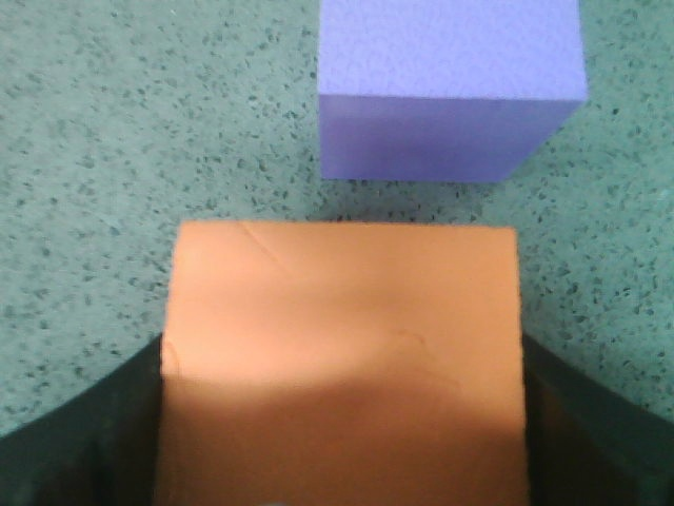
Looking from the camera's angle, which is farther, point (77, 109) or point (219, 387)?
point (77, 109)

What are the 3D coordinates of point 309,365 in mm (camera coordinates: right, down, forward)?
(-5, 23, 88)

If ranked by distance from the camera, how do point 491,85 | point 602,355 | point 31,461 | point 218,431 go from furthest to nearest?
point 602,355 > point 491,85 > point 218,431 > point 31,461

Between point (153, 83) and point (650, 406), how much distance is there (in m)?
0.192

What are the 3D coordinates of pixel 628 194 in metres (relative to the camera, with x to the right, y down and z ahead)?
(0.096, -0.012, 0.173)

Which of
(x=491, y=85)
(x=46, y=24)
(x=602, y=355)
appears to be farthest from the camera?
(x=46, y=24)

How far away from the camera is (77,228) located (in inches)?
6.69

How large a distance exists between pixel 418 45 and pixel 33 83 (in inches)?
5.54

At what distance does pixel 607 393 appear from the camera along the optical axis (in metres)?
0.081

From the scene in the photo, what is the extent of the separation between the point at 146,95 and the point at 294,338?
5.03 inches

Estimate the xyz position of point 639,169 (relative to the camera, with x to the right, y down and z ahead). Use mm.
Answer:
(102, -20, 175)

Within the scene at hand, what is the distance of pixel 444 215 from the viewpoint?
0.171 meters

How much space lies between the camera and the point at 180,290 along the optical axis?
9.1 cm

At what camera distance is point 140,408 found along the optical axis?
0.262 feet

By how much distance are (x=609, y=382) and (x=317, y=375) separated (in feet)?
0.373

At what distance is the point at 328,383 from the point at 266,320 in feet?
0.049

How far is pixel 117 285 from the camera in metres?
0.166

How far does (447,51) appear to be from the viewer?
118 millimetres

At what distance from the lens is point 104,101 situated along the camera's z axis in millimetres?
181

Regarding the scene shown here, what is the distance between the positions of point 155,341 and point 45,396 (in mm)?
86

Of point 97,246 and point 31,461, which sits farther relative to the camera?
point 97,246

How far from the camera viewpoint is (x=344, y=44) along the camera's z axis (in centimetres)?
11.9

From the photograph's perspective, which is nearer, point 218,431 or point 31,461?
point 31,461
